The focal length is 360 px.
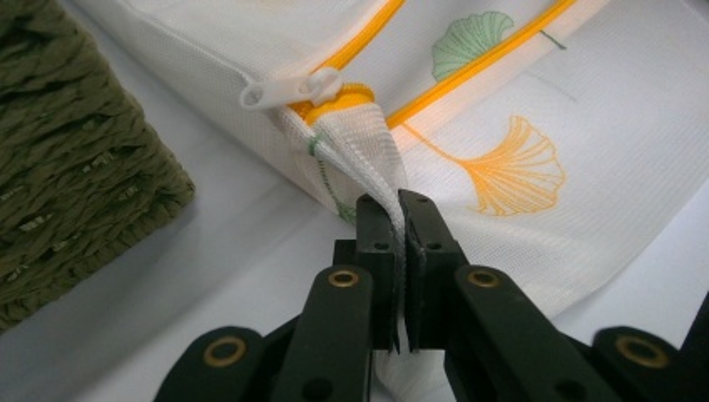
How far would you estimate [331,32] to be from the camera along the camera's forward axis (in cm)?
14.8

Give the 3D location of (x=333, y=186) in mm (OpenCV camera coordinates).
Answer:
(-6, -4, 96)

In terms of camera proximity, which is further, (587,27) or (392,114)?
(587,27)

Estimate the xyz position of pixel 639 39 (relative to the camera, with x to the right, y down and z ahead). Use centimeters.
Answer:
(13.0, -7.4, 16.5)

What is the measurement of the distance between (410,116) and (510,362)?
0.10m

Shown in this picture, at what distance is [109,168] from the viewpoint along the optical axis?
0.08 meters

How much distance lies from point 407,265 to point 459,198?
4.3cm

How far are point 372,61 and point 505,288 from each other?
109 millimetres

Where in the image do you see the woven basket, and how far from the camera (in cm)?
(76, 158), 7.4 cm

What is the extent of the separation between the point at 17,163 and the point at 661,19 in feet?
0.80

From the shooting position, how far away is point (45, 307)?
97 mm

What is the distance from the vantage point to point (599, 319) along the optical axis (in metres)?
0.10

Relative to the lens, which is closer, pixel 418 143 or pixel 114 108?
pixel 114 108

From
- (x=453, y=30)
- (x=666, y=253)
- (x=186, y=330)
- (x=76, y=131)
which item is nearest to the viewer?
(x=76, y=131)

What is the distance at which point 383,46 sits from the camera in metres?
0.15

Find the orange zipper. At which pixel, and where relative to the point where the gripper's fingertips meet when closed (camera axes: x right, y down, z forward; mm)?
(467, 71), offset (36, -60, 32)

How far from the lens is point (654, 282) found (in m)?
0.12

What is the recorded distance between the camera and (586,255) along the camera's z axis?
0.11m

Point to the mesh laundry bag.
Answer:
(535,108)

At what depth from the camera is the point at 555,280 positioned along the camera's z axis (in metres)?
0.10
